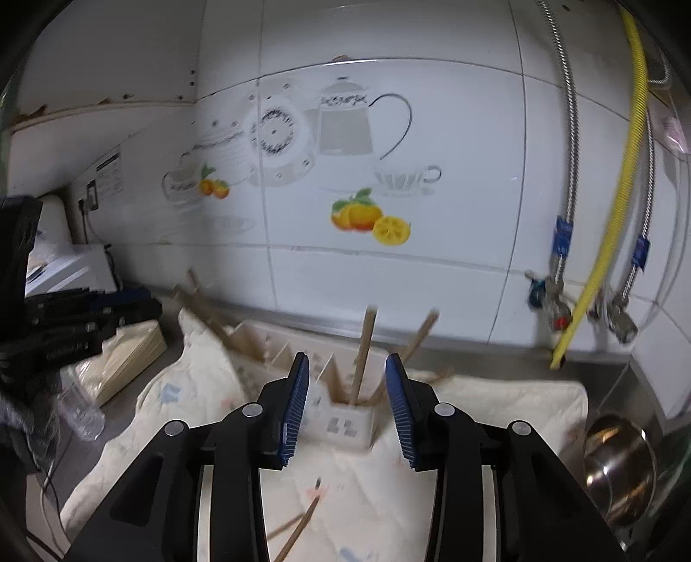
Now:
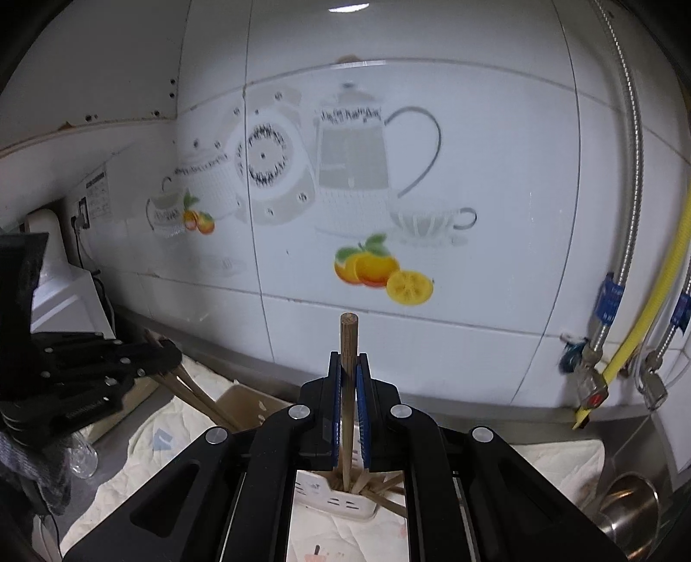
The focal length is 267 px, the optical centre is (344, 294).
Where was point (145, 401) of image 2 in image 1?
[152, 364]
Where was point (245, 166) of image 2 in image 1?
[258, 141]
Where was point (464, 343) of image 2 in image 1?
[440, 279]
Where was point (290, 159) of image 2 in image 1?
[296, 134]
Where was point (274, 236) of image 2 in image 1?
[281, 195]
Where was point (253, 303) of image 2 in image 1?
[260, 256]
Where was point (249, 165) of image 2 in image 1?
[262, 139]
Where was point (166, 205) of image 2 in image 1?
[183, 177]
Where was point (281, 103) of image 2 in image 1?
[289, 91]
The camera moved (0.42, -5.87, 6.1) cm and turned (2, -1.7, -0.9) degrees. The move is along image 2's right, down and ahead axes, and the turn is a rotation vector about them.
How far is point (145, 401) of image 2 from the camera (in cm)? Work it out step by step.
Same point in image 1: (152, 364)
Lens distortion: too large to triangulate
Estimated depth ≈ 40.3 cm
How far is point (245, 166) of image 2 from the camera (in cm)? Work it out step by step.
Same point in image 1: (258, 141)
Lens distortion: too large to triangulate
Estimated depth ≈ 25.1 cm
